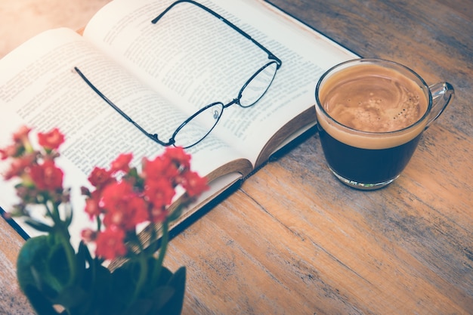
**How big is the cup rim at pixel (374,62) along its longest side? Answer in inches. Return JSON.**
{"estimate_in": 3.4}

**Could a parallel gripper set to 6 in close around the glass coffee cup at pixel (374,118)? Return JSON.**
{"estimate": true}

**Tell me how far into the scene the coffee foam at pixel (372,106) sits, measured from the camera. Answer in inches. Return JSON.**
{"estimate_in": 21.3}

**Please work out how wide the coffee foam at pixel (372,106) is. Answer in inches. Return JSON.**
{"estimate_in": 3.1}

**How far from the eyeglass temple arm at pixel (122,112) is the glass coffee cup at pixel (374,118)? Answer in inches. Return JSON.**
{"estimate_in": 7.7}

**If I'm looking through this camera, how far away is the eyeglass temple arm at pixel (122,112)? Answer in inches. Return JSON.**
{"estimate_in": 22.9}

